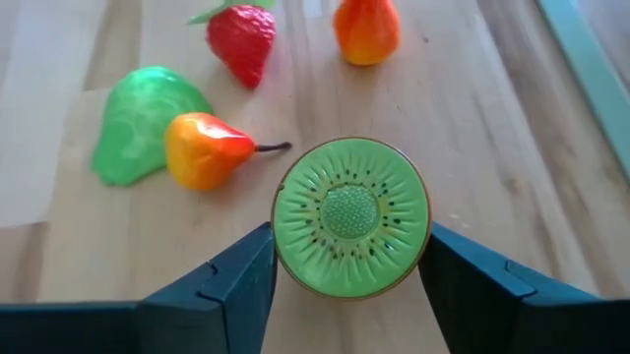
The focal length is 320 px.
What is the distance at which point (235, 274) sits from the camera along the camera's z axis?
0.220ft

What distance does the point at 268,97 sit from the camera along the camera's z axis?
0.513 feet

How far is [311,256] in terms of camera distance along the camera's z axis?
94mm

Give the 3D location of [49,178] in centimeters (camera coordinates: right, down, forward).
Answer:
(-13.3, 0.1, 15.4)

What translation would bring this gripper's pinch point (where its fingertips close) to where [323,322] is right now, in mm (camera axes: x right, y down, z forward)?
(-10, 35, 9)

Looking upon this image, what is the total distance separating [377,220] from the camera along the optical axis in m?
0.094

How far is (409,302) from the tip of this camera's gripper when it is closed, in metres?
0.037

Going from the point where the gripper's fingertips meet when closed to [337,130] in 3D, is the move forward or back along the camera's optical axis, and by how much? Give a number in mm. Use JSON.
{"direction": "forward", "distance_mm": 37}

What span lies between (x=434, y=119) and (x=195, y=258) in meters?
0.119

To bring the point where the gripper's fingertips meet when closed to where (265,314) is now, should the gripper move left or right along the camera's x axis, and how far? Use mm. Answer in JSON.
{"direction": "left", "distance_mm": 26}

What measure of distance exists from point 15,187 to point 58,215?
0.105 feet

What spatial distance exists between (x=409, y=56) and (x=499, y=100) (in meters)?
0.047

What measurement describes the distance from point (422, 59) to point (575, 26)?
7.2 centimetres

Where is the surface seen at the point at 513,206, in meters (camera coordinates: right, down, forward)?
(0.076, 0.011, 0.126)

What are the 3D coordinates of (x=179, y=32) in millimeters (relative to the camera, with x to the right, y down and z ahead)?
(-80, -82, 179)

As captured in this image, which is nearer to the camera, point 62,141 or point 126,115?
point 126,115

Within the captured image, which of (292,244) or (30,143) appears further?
(30,143)

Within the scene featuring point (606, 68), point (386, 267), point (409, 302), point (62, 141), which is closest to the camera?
point (386, 267)

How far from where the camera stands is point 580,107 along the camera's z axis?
13.6 centimetres

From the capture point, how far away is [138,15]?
18.8 centimetres

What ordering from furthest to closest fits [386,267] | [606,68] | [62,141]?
[62,141]
[606,68]
[386,267]

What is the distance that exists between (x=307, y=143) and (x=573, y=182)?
0.110 metres

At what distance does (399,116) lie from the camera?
0.476ft

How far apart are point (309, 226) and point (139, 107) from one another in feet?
0.313

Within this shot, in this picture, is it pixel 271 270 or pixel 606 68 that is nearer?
pixel 271 270

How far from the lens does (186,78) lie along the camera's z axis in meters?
0.167

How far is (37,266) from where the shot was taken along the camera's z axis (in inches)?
5.44
